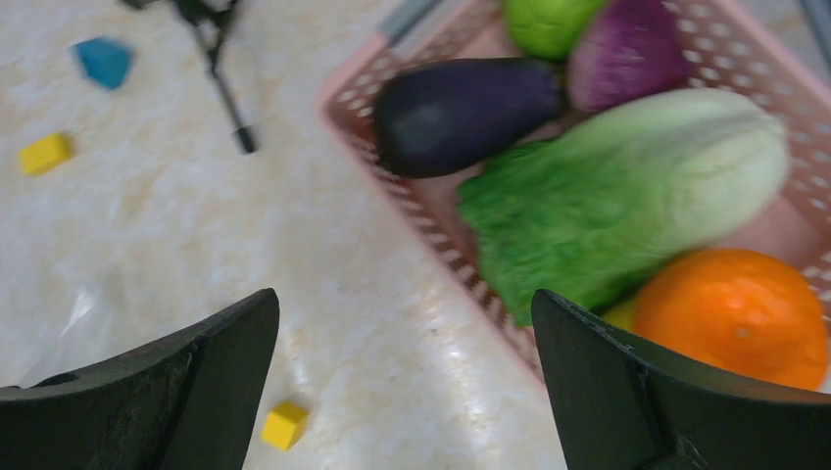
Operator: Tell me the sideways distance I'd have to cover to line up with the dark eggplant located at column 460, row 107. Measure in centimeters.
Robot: Right: 3.1 centimeters.
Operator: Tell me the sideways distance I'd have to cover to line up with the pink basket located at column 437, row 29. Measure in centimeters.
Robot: Right: 1.8 centimeters.
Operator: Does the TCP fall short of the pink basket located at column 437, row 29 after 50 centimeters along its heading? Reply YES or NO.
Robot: NO.
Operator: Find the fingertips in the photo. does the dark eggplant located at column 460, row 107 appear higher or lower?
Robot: Higher.
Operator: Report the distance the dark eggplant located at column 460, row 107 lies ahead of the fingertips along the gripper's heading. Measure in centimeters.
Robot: 14.8 centimeters.
